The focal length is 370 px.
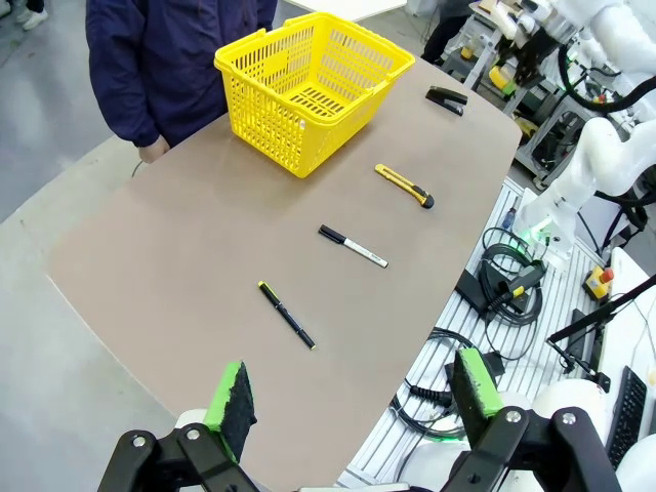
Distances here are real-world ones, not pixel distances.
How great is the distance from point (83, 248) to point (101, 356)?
2.926ft

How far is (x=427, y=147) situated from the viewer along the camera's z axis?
857 mm

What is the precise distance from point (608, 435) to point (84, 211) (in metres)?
2.121

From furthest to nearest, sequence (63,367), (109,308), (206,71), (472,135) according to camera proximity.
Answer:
(63,367)
(472,135)
(206,71)
(109,308)

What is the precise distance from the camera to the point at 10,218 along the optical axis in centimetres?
135.0

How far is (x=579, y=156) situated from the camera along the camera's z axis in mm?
802

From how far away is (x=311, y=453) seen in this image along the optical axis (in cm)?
47.2

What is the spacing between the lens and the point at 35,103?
1758 millimetres

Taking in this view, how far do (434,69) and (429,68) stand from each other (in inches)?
0.67

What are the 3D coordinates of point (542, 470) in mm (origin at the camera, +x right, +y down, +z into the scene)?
(67, 69, 86)

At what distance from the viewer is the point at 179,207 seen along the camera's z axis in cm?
61.8

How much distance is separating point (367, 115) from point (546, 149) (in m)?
2.174

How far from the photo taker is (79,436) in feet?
3.319

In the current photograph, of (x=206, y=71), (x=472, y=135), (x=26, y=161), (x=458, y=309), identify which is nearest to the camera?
(x=206, y=71)

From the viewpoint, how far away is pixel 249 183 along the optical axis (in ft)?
2.219

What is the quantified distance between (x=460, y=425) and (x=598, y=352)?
54.2cm

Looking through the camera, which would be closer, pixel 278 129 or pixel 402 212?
pixel 278 129

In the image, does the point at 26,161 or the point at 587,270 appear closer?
the point at 587,270

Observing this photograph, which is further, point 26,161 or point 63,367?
point 26,161

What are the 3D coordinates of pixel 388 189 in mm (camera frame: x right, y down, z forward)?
(129, -123, 753)

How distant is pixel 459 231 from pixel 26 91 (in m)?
2.792

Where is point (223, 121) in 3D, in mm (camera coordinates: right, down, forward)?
(-220, -272, 743)

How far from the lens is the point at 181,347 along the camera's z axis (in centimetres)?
50.4
